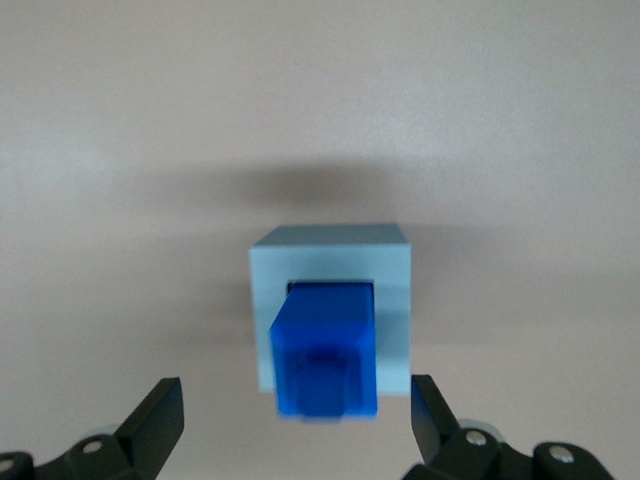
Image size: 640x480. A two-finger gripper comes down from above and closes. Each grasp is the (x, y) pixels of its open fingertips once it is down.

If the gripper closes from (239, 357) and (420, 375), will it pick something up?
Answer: Yes

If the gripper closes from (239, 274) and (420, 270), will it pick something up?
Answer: No

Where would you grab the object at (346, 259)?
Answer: [[246, 369], [412, 362]]

